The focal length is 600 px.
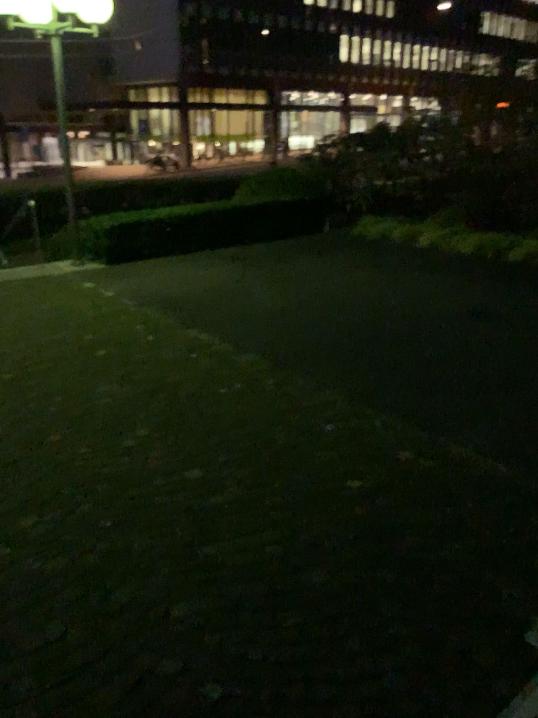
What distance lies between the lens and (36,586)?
270 cm

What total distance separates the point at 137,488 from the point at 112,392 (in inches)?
54.1

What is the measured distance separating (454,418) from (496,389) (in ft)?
2.10

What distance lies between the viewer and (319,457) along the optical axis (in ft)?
12.3

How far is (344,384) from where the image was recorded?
484 cm

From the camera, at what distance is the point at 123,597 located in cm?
262

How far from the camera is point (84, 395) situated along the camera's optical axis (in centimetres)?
459

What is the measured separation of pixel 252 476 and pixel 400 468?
35.4 inches

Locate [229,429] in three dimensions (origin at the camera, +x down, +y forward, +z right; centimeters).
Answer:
(53, 409, -26)

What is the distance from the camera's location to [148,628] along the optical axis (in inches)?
97.0

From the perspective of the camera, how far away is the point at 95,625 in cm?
249

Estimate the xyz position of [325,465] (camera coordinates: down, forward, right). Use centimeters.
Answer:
(69, 364, 35)

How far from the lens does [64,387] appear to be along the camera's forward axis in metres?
4.75

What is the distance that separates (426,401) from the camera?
4.53m

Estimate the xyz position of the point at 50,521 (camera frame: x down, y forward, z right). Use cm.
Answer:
(88, 312, -113)

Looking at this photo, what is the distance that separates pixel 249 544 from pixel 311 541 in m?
0.30
